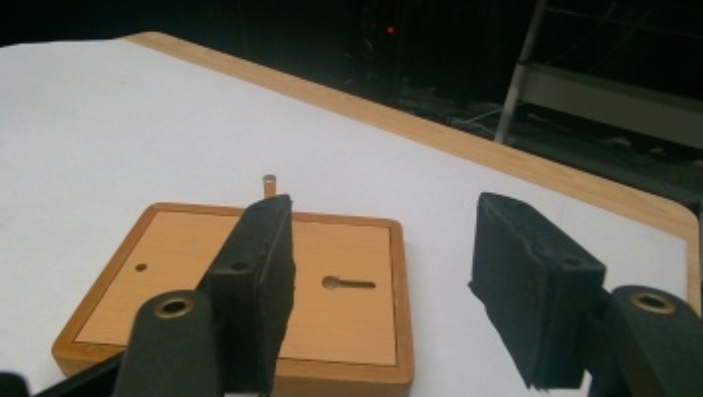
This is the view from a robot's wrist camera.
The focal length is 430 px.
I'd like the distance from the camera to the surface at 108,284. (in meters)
0.228 m.

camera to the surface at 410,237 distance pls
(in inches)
12.3 in.

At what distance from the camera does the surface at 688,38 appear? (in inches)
59.2 in.

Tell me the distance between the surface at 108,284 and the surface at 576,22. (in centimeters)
180.1 cm.

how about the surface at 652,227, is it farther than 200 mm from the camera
Yep.

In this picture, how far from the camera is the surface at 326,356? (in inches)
8.0 in.

